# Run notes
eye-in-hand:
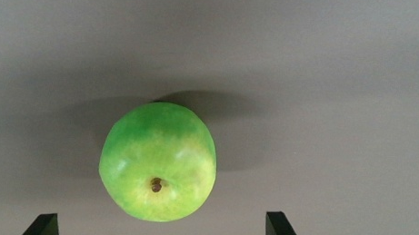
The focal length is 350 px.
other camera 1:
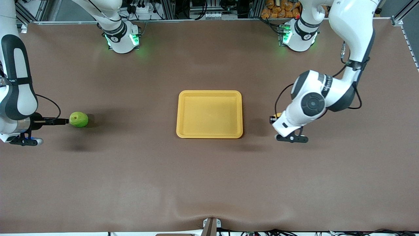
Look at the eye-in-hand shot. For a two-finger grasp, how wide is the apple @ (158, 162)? The apple @ (158, 162): about 8.2 cm.
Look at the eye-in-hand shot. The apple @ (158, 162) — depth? Roughly 22.3 cm from the viewpoint.
